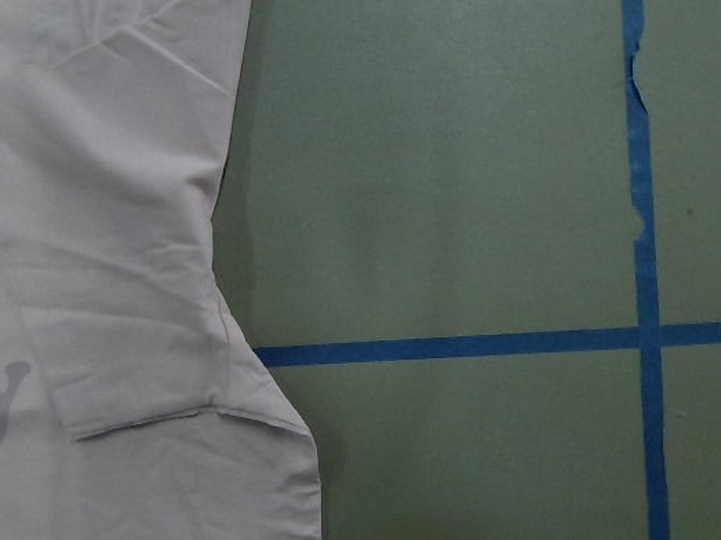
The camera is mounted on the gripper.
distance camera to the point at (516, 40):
30 cm
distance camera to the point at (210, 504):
30 cm
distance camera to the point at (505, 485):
30 cm
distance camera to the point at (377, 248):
30 cm
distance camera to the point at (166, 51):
30 cm
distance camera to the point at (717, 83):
30 cm
